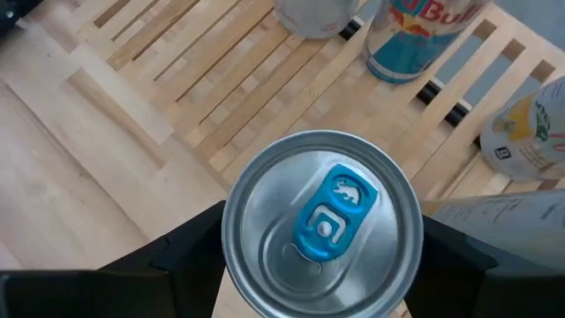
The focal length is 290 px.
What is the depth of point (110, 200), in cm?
38.1
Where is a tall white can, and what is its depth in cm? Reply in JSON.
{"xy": [314, 18], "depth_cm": 20.3}
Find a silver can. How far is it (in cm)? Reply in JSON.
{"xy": [322, 230], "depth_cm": 7.5}
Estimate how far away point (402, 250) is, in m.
0.075
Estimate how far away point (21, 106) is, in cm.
41.0
